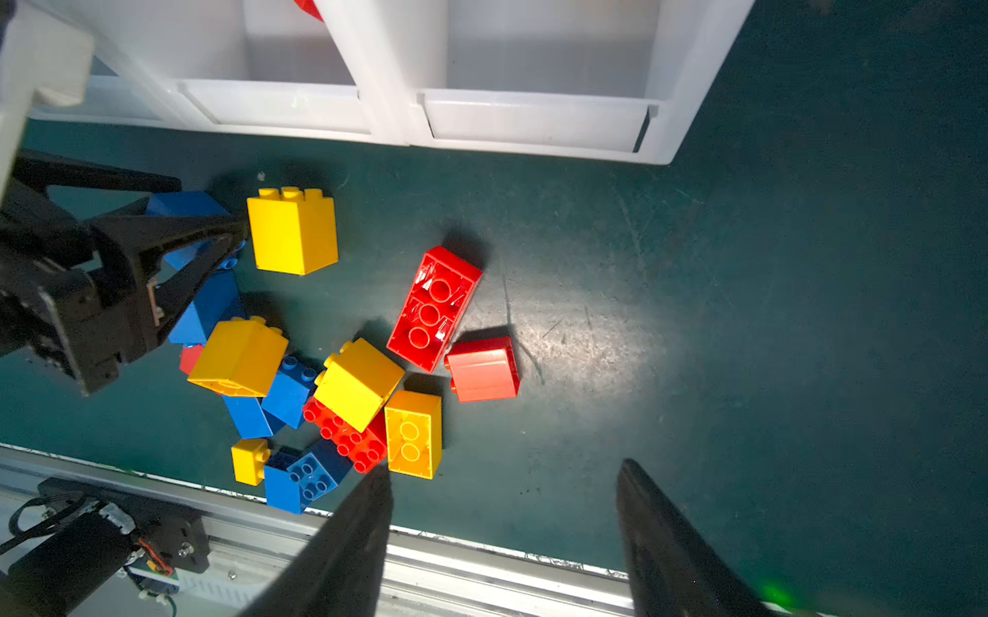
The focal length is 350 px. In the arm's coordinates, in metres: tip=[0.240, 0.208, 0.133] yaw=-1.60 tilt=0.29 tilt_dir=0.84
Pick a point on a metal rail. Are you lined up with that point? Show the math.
Metal rail: at (482, 561)
Where the gripper would land: (536, 318)
Error right in the image ≈ -0.036 m
Error up in the image ≈ -0.194 m
Image right, in the arm's axes = (cos(yaw), sin(yaw)) = (cos(-1.60), sin(-1.60)) = (-0.029, -1.000)
Image up, in the arm's axes = (-sin(yaw), cos(yaw)) = (1.000, -0.029)
Move = error right × image right + error up × image up = -0.036 × (-0.029, -1.000) + (-0.194) × (1.000, -0.029) = (-0.193, 0.042) m
Goal = tip + move = (0.240, 0.208) + (-0.193, 0.042) = (0.047, 0.250) m
Length of the move = √((-0.193)² + 0.042²) = 0.198 m
Lined up (within 0.02 m)? 0.198 ≥ 0.02, so no
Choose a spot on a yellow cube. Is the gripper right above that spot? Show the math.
Yellow cube: at (292, 230)
Where the gripper would land: (536, 318)
Error right in the image ≈ -0.133 m
Error up in the image ≈ 0.051 m
Image right, in the arm's axes = (cos(yaw), sin(yaw)) = (cos(-1.60), sin(-1.60)) = (-0.029, -1.000)
Image up, in the arm's axes = (-sin(yaw), cos(yaw)) = (1.000, -0.029)
Move = error right × image right + error up × image up = -0.133 × (-0.029, -1.000) + 0.051 × (1.000, -0.029) = (0.055, 0.132) m
Goal = tip + move = (0.240, 0.208) + (0.055, 0.132) = (0.295, 0.340) m
Length of the move = √(0.055² + 0.132²) = 0.143 m
Lined up (within 0.02 m)? 0.143 ≥ 0.02, so no
